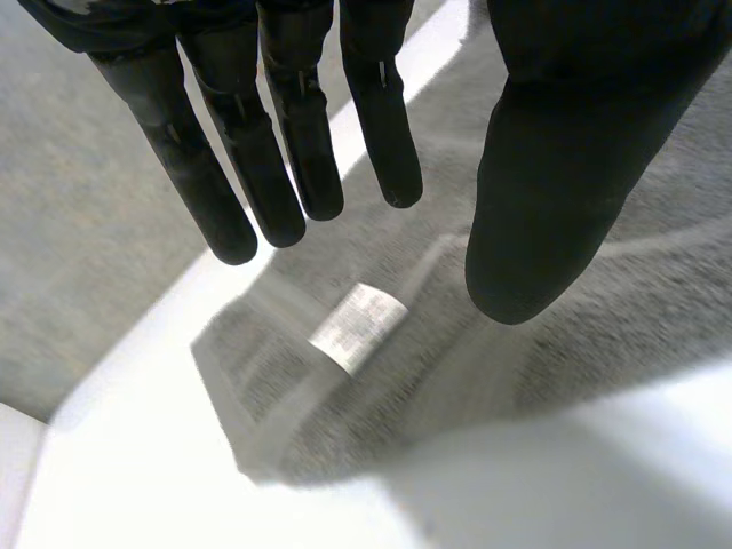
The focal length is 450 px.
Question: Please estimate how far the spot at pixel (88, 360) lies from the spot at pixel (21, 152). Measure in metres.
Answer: around 0.293 metres

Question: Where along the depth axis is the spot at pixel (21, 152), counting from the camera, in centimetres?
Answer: around 55.3 centimetres

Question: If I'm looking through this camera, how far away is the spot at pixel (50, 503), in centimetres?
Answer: around 44.7 centimetres

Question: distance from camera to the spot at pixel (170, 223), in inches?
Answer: around 25.7 inches

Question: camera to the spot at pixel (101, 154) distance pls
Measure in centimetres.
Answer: around 59.3 centimetres

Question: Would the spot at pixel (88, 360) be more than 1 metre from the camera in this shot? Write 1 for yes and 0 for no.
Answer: 0

